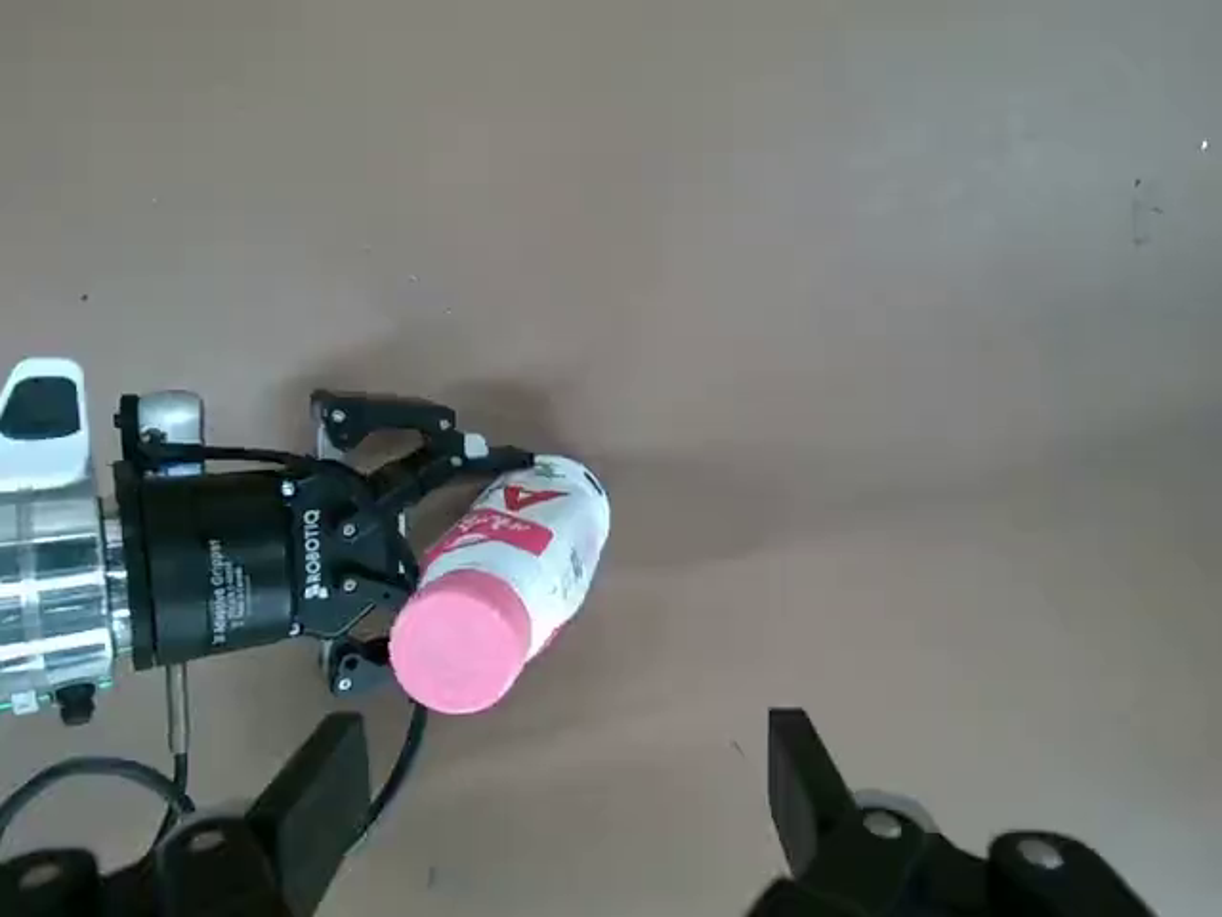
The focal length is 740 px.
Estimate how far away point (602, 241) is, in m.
0.385
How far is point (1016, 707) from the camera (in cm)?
40.8
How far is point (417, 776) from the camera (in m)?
0.440
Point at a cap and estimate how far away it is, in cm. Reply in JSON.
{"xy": [455, 650], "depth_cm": 20.5}
